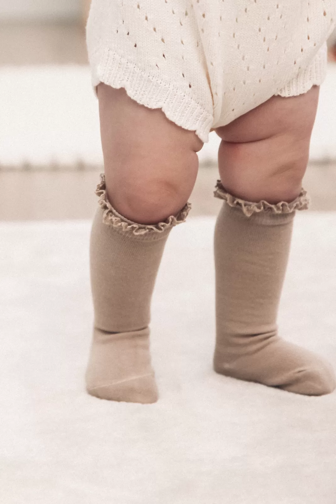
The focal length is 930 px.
In camera coordinates, the beige knee high sock at (124, 302) has a depth of 784 mm.
